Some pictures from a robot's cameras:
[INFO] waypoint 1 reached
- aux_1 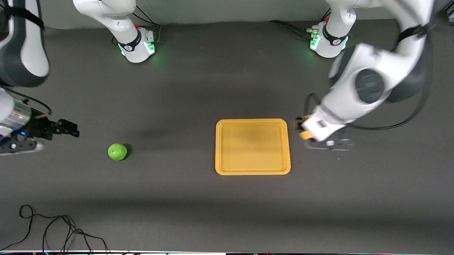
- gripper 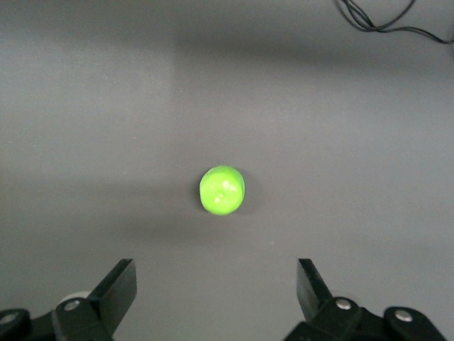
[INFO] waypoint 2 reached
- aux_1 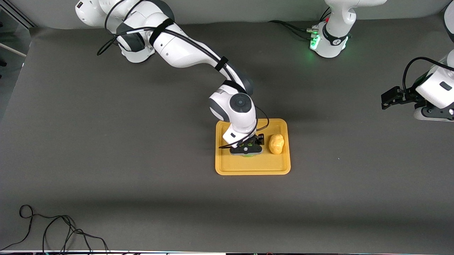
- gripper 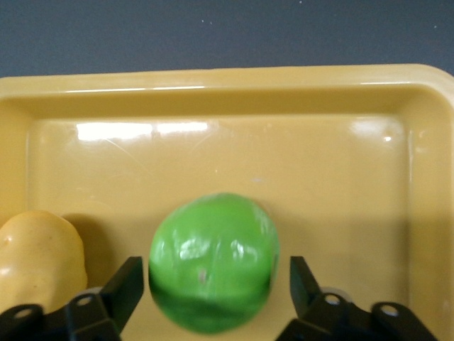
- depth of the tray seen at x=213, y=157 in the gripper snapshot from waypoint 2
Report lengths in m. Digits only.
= 0.199
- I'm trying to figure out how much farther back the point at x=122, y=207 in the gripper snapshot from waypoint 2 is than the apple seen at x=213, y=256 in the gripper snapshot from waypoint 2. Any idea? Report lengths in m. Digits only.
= 0.075
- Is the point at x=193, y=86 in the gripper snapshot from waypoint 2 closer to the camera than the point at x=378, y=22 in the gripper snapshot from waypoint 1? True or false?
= True
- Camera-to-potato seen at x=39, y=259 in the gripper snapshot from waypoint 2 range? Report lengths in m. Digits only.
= 0.156
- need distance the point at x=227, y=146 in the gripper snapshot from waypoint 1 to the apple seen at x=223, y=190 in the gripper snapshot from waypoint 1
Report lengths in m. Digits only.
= 0.090
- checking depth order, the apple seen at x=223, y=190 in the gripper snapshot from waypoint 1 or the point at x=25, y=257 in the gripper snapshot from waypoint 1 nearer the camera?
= apple seen at x=223, y=190 in the gripper snapshot from waypoint 1
